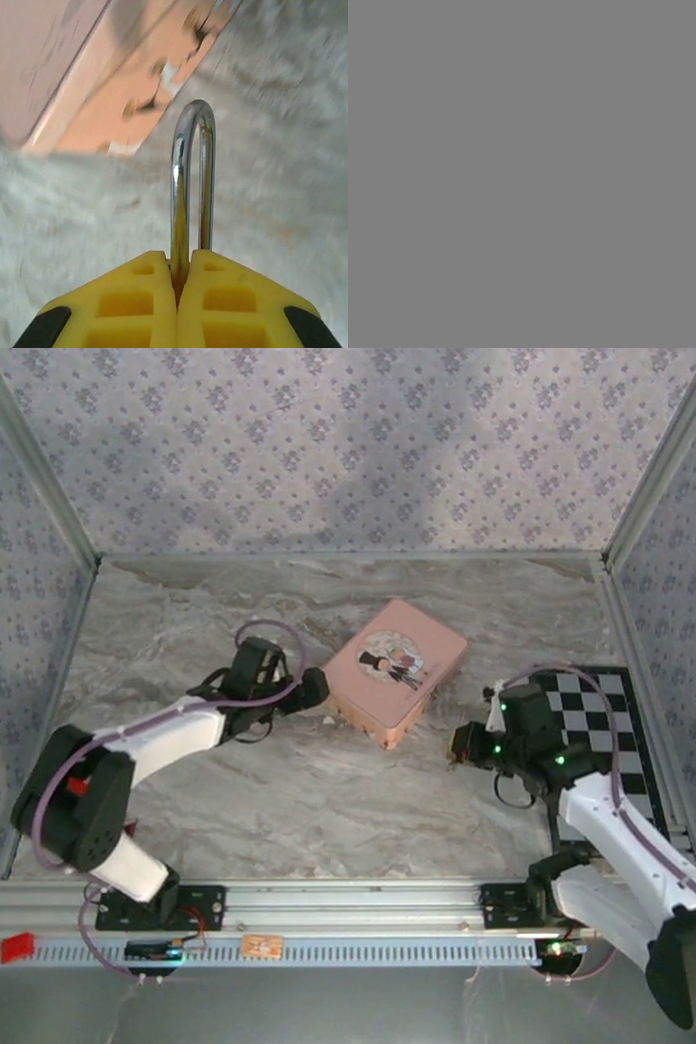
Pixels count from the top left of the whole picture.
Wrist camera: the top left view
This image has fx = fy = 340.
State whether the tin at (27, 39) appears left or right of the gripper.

left

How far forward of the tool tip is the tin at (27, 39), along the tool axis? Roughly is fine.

10 cm

